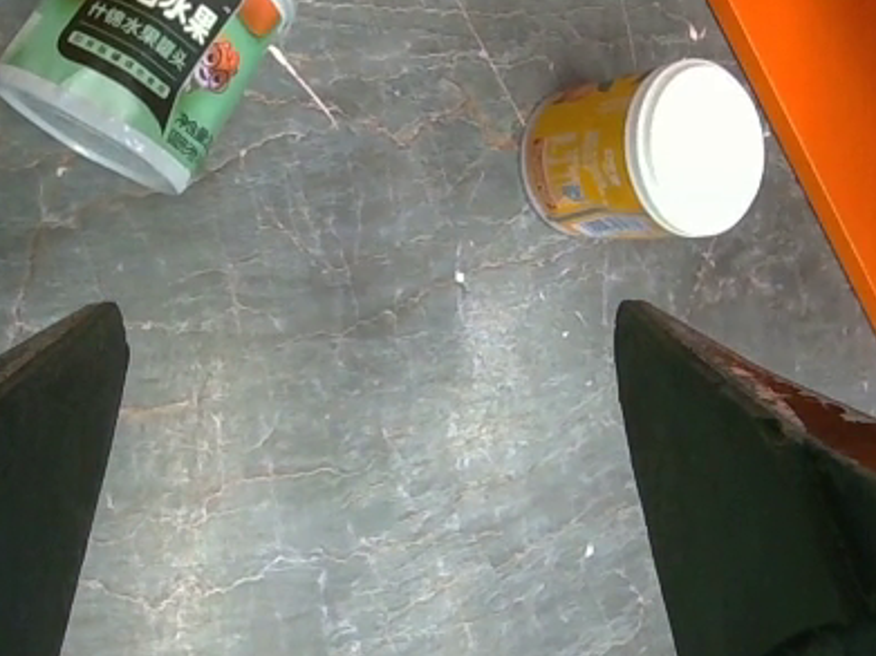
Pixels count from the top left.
| TCP to the can at 133,59 along tool axis | 4 inches |
| the can at 133,59 lateral side | Left |
